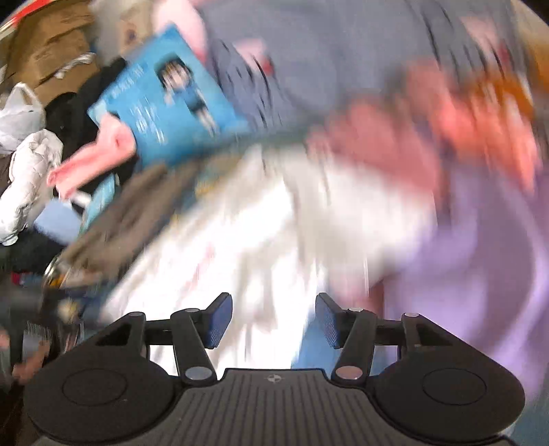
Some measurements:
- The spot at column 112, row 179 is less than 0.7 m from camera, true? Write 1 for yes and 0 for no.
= 1
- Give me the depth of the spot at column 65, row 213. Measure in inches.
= 19.2
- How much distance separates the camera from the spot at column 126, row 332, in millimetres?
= 71
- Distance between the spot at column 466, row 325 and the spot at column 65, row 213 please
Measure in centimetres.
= 77.8
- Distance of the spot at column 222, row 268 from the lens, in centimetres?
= 31.3
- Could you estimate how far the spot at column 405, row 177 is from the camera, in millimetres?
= 270
